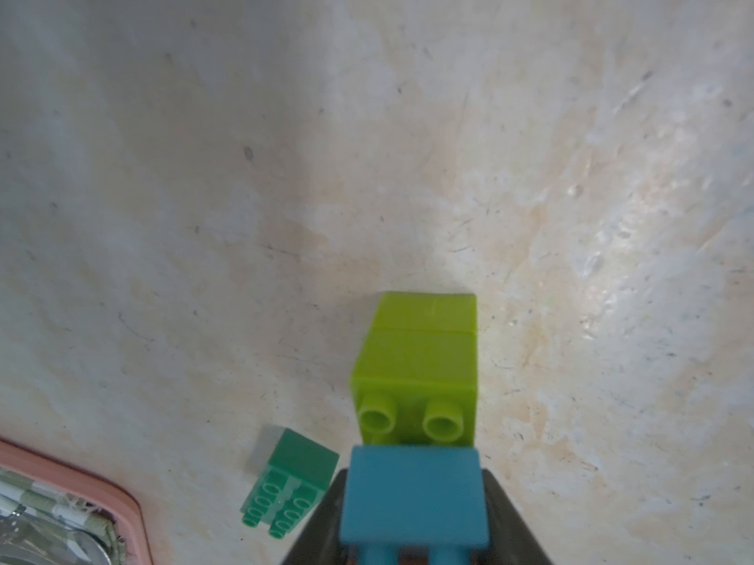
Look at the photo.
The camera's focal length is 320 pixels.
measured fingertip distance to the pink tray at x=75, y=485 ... 28 cm
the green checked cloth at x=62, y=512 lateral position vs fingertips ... 27 cm to the left
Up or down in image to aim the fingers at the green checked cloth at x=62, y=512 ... Down
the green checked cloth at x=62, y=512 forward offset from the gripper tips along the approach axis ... 9 cm
